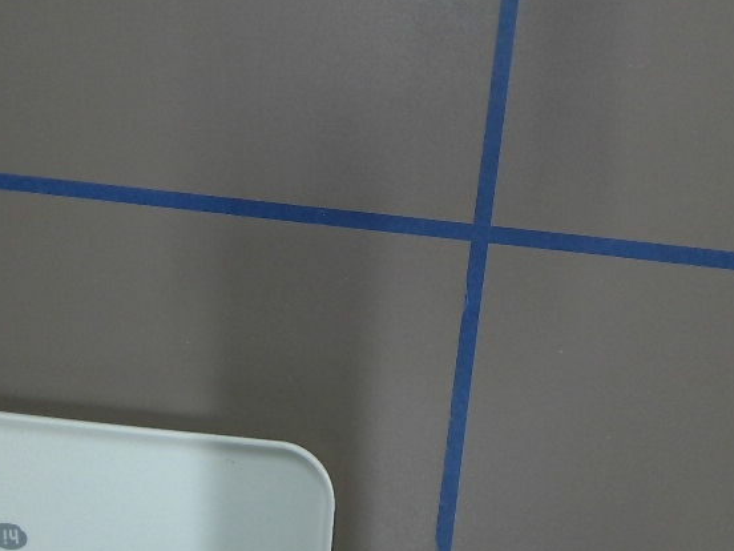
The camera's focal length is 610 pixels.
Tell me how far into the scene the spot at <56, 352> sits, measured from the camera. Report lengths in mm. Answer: ~377 millimeters.
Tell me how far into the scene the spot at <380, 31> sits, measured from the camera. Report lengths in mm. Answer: ~362 millimeters.
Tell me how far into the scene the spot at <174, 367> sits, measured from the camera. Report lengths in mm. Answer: ~371 millimeters.
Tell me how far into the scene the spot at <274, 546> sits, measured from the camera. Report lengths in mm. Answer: ~363 millimeters.
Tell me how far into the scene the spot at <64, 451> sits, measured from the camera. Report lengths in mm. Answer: ~374 millimeters.
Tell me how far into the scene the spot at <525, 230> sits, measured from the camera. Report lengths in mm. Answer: ~354 millimeters.
